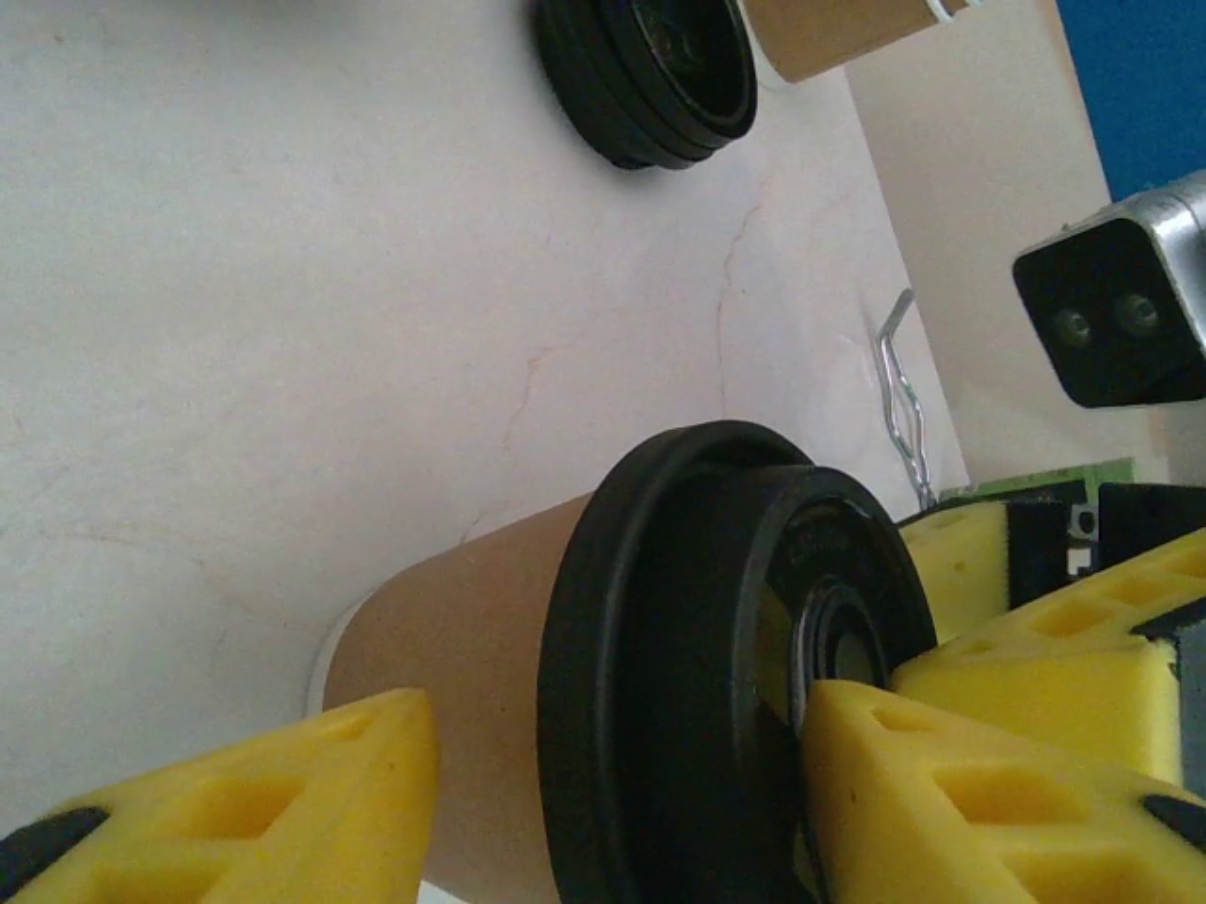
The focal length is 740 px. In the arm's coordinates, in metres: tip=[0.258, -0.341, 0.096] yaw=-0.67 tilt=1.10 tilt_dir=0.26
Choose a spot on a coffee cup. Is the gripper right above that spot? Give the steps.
Coffee cup: pixel (470, 660)
Where the gripper would land: (616, 726)
Offset right in the image ≈ 0.000 m
Offset up in the image ≈ 0.010 m
Image right, in the arm's axes = (cos(yaw), sin(yaw)) = (cos(-0.67), sin(-0.67)) = (0.784, -0.621)
Image up, in the arm's axes = (-sin(yaw), cos(yaw)) = (0.621, 0.784)
Move = offset right × image right + offset up × image up = 0.000 × (0.784, -0.621) + 0.010 × (0.621, 0.784) = (0.006, 0.008) m
Target = tip + move = (0.258, -0.341) + (0.006, 0.008) = (0.264, -0.333) m
Length of the move = √(0.006² + 0.008²) = 0.010 m
Lined up (within 0.02 m)? 0.010 < 0.02, so yes
